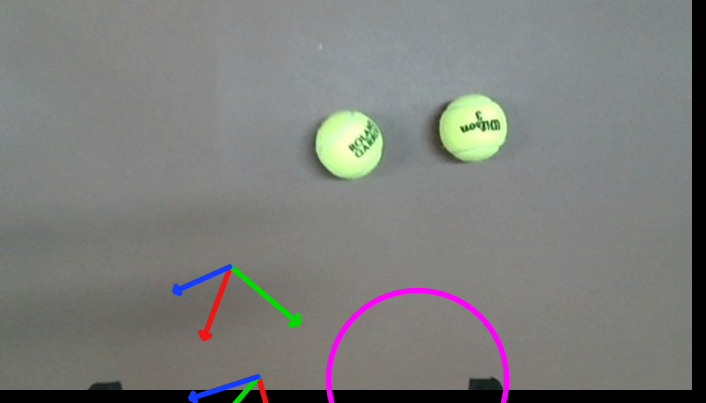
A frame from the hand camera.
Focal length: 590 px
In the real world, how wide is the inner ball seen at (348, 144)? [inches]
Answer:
Around 2.6 inches, I'd say.
